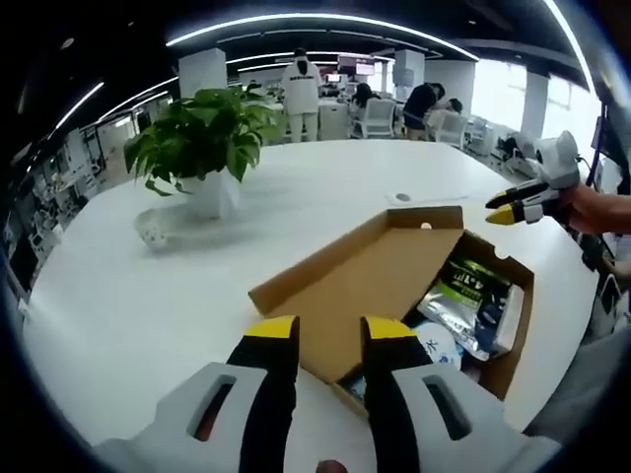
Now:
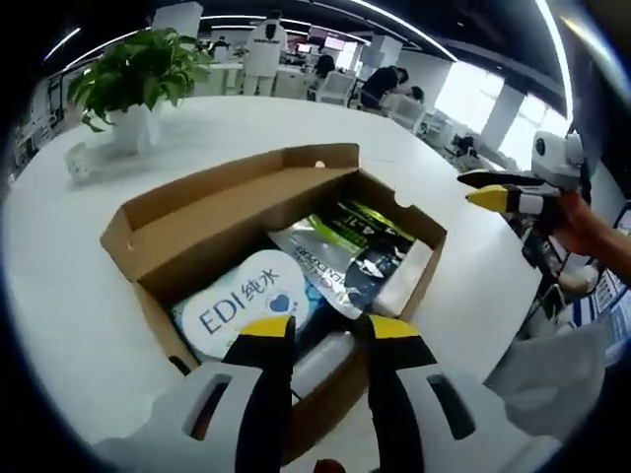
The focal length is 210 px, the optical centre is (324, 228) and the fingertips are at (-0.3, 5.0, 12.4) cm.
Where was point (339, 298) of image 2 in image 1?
[474, 347]
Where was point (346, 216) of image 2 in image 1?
[460, 274]
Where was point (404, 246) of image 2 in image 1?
[504, 292]
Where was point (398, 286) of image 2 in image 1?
[507, 327]
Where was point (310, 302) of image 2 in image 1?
[460, 356]
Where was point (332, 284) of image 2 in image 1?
[467, 337]
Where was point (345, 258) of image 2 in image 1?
[470, 314]
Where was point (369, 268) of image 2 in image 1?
[486, 318]
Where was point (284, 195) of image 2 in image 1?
[414, 267]
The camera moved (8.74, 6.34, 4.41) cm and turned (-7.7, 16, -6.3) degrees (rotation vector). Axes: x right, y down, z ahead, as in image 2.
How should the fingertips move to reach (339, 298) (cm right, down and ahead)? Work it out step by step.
Same point in image 1: (474, 347)
Lens distortion: too large to triangulate
Depth by eye ≈ 17.1 cm
Right of the camera ≈ 1.3 cm
Down from the camera ≈ 5.9 cm
Offset = (right, down, depth) - fingertips = (1.3, 5.9, 17.1) - (-0.3, 5.0, 12.4) = (1.6, 0.9, 4.7) cm
Between the fingers? no
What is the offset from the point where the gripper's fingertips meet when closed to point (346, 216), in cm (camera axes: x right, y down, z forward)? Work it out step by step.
Same point in image 1: (460, 274)
Lens distortion: too large to triangulate
Depth by eye ≈ 26.5 cm
Right of the camera = (x - centre x) · depth / focal length = (346 - 324) · 26.5 / 210 = 2.8 cm
Down from the camera = (y - centre y) · depth / focal length = (216 - 228) · 26.5 / 210 = -1.5 cm
Offset = (right, down, depth) - fingertips = (2.8, -1.5, 26.5) - (-0.3, 5.0, 12.4) = (3.1, -6.5, 14.1) cm
Between the fingers? no
